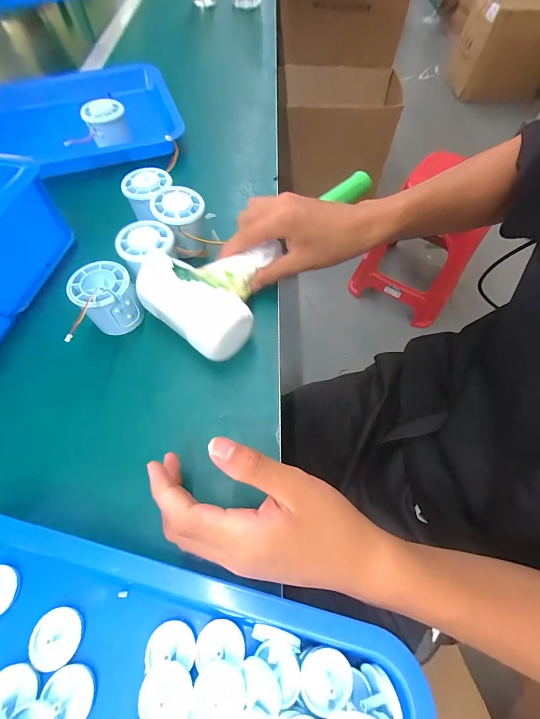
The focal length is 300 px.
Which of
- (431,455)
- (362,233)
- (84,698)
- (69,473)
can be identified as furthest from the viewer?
(431,455)

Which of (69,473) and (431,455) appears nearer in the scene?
(69,473)

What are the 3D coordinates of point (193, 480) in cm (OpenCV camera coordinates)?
(-6.3, 10.1, 25.2)

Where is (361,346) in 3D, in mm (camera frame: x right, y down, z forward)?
(386, -56, 1290)

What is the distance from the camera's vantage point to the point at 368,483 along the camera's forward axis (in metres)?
0.395

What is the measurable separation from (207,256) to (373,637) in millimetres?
344

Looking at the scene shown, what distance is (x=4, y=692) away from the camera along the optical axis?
0.604ft

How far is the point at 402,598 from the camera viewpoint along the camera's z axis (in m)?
0.193

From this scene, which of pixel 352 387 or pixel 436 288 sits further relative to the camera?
pixel 436 288

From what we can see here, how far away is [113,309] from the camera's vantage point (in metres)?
0.287

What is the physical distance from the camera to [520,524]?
10.48 inches

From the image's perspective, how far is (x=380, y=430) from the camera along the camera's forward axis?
409 mm

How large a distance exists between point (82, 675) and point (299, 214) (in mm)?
377

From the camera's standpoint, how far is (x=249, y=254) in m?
0.317

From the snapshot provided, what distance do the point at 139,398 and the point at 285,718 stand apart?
0.238 metres

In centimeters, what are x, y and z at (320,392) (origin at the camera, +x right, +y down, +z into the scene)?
(7.8, 5.1, 47.1)

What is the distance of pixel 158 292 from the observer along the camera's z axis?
28.3 cm

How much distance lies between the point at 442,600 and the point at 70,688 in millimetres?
240

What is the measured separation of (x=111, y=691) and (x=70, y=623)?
0.158 feet

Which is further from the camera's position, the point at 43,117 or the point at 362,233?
the point at 43,117

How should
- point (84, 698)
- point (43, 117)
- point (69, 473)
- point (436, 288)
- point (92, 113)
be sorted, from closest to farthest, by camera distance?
point (84, 698)
point (69, 473)
point (92, 113)
point (43, 117)
point (436, 288)

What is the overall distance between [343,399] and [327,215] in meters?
0.264

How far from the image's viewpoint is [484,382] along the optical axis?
31.3cm
